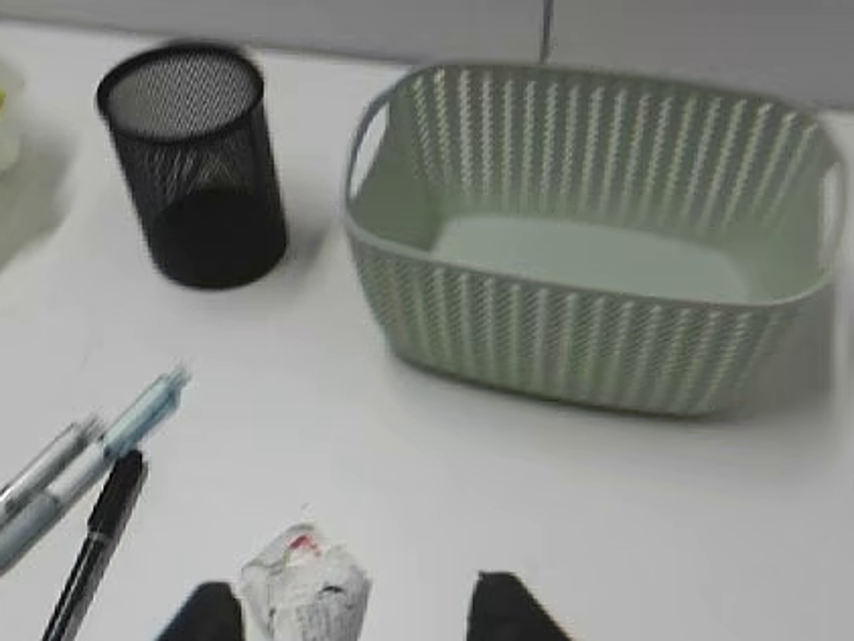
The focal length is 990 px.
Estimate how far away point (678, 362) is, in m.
0.408
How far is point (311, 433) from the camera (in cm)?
46.3
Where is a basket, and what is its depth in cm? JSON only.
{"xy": [591, 238], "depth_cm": 52.6}
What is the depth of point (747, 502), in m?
0.424
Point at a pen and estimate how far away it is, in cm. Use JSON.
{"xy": [112, 508], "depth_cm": 43.7}
